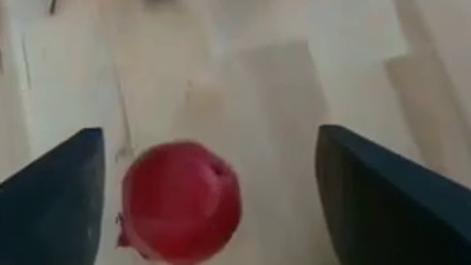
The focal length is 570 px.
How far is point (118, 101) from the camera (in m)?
0.259
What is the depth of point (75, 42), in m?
0.268
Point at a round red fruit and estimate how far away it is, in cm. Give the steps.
Pixel: (180, 205)
Opposite edges: (122, 203), (239, 203)
Size in the image = 239 − 122 = 117 px
True size ≈ 4.4 cm
Depth = focal length × true size / size in the image = 570 × 4.4 / 117 = 21.4 cm
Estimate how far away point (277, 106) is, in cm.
25.1
